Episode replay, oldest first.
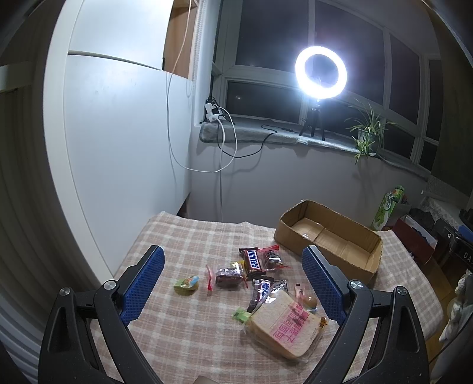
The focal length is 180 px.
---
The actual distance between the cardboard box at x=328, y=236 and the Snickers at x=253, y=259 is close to 24.6 cm.
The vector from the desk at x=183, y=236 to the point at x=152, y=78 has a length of 39.6 cm.
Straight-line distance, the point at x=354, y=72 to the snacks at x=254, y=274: 184.8 cm.
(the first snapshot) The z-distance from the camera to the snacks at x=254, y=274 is 32.6 cm.
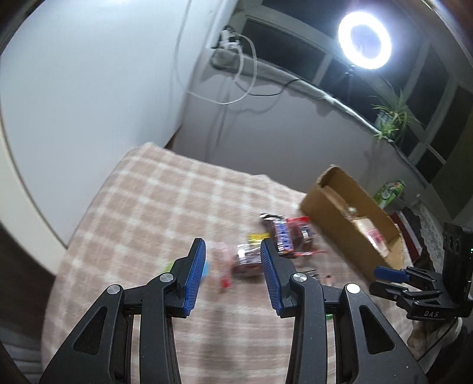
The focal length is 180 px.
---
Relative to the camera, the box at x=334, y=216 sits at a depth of 27.0 cm.
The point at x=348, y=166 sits 74.6 cm from the camera.
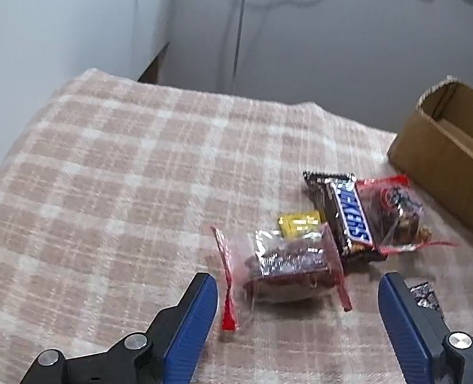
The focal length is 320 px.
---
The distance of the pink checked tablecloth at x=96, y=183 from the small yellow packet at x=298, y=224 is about 14.2 cm.
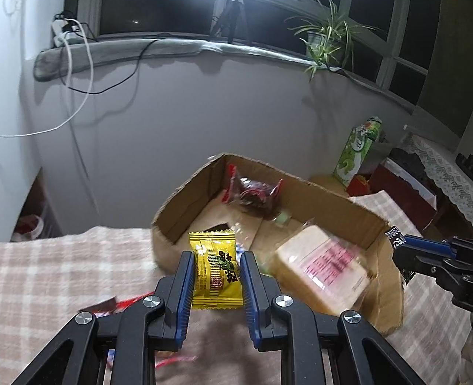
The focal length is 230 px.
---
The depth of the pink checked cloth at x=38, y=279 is 16.2 cm.
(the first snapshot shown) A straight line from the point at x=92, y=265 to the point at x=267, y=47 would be 168.4 cm long.
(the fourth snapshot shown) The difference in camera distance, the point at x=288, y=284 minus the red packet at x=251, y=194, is -6.6 cm.
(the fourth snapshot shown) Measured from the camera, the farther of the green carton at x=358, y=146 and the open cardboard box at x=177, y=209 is the green carton.
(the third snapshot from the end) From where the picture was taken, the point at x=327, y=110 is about 58.4 cm away.
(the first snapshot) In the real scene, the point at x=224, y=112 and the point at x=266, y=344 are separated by 95.0 cm, point to point.
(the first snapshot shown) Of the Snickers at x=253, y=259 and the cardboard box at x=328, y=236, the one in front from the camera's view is the Snickers.
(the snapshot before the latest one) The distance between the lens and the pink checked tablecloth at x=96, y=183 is 20.8 cm.
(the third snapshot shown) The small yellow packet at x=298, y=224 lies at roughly 20.6 cm from the camera.
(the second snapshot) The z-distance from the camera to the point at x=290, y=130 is 66.1 cm.
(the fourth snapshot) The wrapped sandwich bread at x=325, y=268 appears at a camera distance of 20.4 cm.
